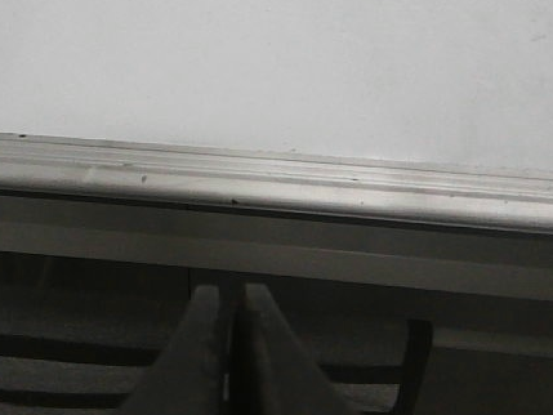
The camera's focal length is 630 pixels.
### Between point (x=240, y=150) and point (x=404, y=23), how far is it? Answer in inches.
2.9 in

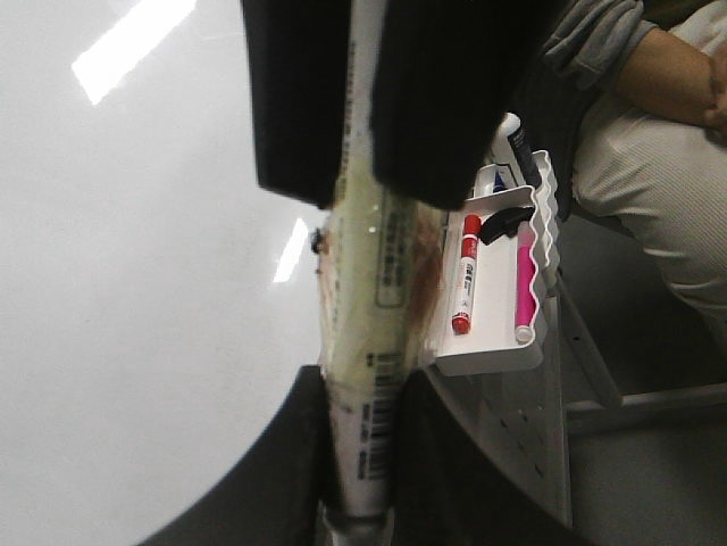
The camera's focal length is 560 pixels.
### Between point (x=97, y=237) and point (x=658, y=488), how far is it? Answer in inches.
41.5 in

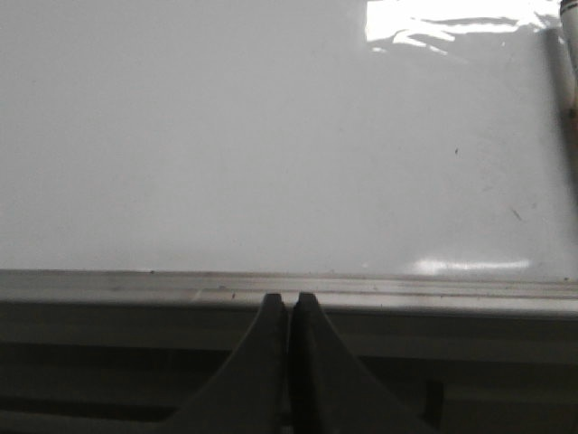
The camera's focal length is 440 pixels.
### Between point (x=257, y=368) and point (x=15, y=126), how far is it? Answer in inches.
10.8 in

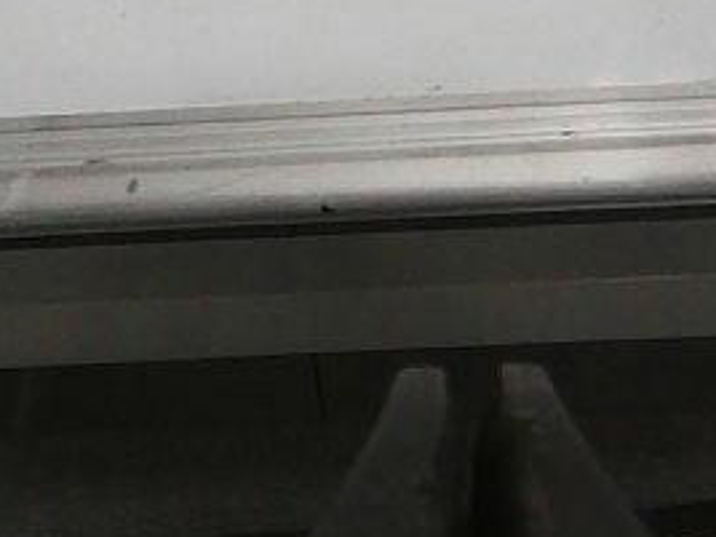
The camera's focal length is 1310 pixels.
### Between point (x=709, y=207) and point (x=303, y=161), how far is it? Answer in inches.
2.8 in

